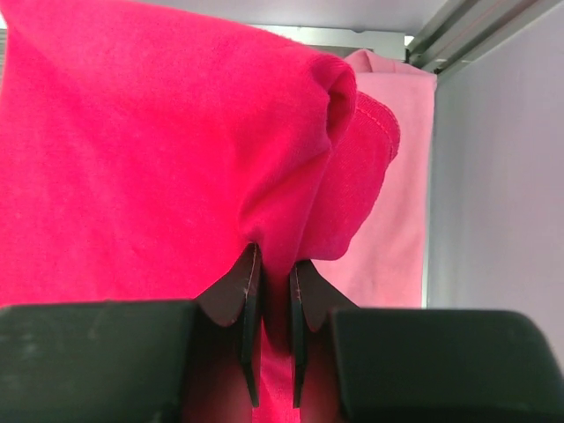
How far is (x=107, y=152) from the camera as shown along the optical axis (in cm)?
16.4

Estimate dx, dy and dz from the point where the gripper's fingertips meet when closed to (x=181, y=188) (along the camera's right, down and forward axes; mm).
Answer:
(-45, -29, 13)

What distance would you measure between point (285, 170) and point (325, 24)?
18.7cm

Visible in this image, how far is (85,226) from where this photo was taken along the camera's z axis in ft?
0.56

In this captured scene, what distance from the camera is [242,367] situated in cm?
6.5

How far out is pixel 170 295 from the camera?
170mm

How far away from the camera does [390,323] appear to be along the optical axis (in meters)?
0.03

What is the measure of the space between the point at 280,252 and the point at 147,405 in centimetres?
8.1

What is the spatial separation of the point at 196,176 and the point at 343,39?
0.558 ft

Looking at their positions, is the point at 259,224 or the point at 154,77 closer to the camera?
the point at 259,224

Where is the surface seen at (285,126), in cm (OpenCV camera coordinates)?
(0.1, -2.8, 11.3)

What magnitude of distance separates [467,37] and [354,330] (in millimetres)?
238

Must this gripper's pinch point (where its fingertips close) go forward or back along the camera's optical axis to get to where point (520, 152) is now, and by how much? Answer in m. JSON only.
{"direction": "forward", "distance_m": 0.037}

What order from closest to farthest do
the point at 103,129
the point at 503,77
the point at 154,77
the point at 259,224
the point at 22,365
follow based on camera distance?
the point at 22,365
the point at 259,224
the point at 154,77
the point at 103,129
the point at 503,77

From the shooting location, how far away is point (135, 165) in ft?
0.54

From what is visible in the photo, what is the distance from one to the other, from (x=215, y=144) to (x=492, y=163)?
169mm

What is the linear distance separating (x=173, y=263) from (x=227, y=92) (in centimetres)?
8.8

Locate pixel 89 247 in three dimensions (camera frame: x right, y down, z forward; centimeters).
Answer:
(-9.6, 1.8, 17.0)

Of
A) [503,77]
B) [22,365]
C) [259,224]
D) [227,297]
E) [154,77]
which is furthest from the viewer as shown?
[503,77]

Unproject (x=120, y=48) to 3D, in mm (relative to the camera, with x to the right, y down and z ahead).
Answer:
(-66, -66, 139)

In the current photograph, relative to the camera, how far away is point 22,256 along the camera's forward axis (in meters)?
0.17

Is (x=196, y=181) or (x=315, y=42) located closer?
(x=196, y=181)

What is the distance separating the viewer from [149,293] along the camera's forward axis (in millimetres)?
170

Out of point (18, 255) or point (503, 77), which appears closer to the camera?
point (18, 255)

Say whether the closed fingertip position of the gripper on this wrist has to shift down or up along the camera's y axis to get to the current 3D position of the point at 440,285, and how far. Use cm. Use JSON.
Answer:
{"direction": "down", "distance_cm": 4.2}

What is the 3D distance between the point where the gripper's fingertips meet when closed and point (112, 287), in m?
0.09

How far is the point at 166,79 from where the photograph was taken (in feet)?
0.46
